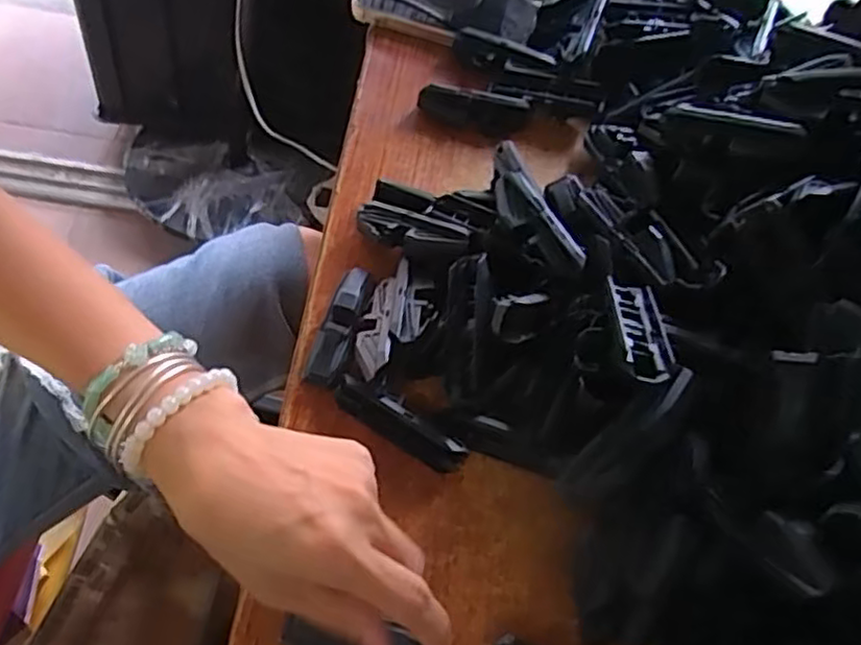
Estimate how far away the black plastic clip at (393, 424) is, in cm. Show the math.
Edge pixels: (338, 383), (460, 465)
Actual span ≈ 7.5 cm
Span in the image = √((460 − 338)² + (465 − 383)²) = 147 px
Focal length ≈ 690 px
Distance from the camera = focal length × actual span ÷ span in the image = 690 × 7.5 ÷ 147 = 35.2 cm
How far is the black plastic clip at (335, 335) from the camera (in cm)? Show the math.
Edge pixels: (359, 268), (319, 385)
Actual span ≈ 6.8 cm
Span in the image = √((359 − 319)² + (385 − 268)²) = 124 px
Distance from the camera = focal length × actual span ÷ span in the image = 690 × 6.8 ÷ 124 = 37.8 cm
